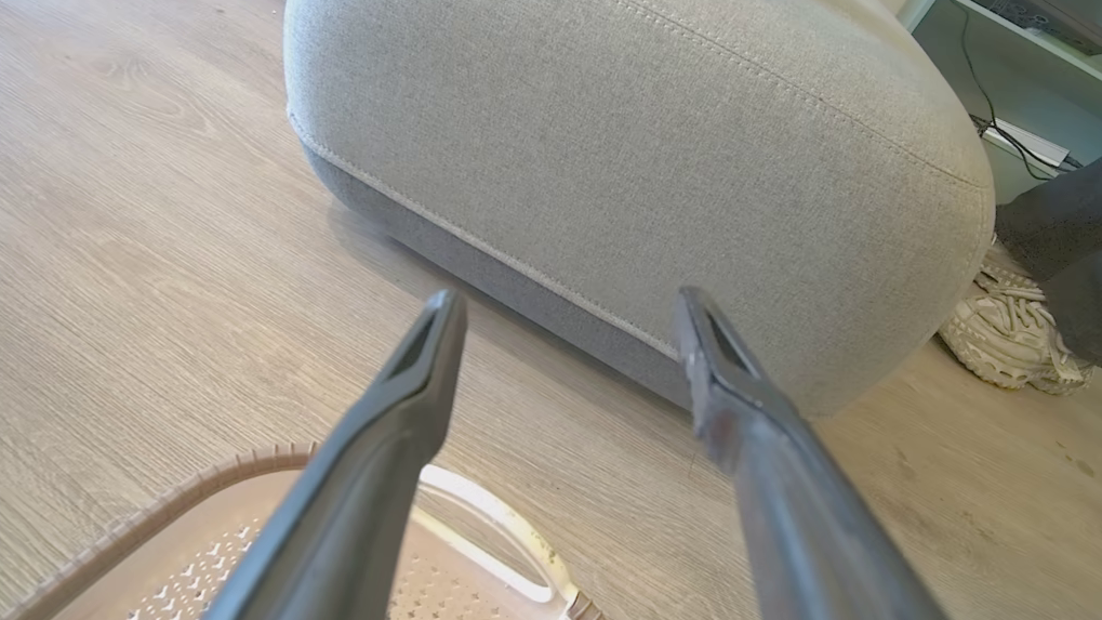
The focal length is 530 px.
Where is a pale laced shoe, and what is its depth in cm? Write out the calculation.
Location: (1012, 340)
Edge pixels: (981, 379), (1046, 308)
Apparent size = sqrt((1046 - 981)^2 + (379 - 308)^2) = 96 px
Physical size ≈ 14.6 cm
Depth = focal length * physical size / apparent size = 530 * 14.6 / 96 = 80.6 cm
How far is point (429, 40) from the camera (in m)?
0.375
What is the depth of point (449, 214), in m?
0.443
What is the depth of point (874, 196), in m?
0.331
